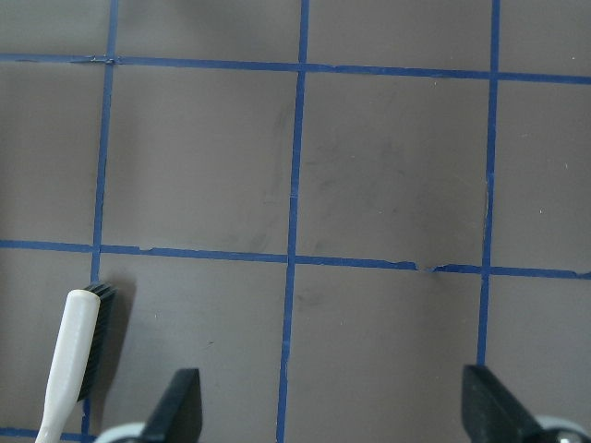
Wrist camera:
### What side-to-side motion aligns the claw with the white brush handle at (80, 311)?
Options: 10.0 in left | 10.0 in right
10.0 in left

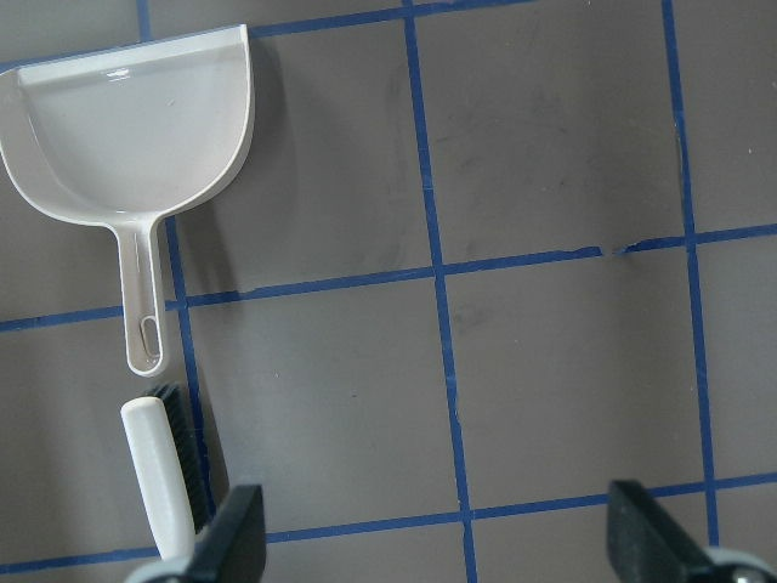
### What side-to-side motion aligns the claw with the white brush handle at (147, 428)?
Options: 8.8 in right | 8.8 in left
8.8 in left

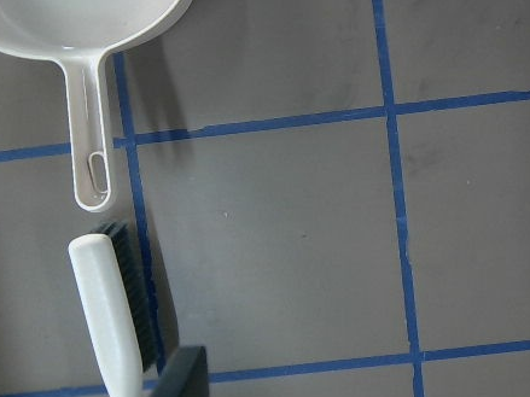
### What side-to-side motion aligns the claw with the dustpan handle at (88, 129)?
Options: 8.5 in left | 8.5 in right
8.5 in left

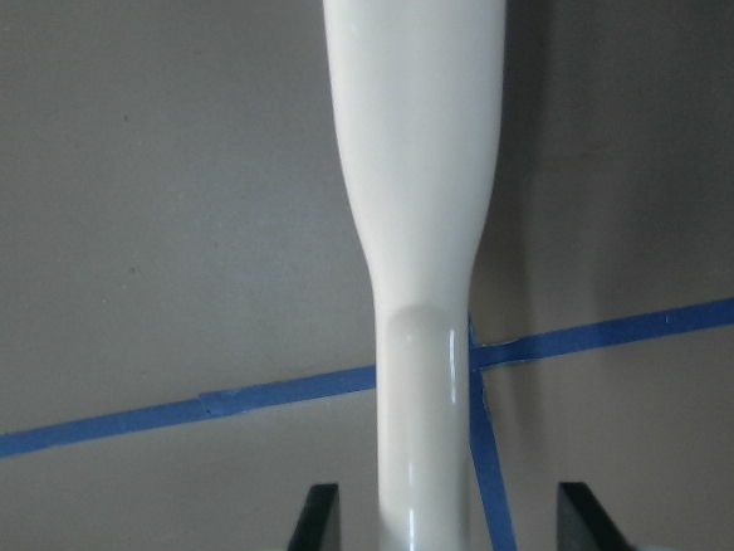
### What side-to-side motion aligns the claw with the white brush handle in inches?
0.4 in left.

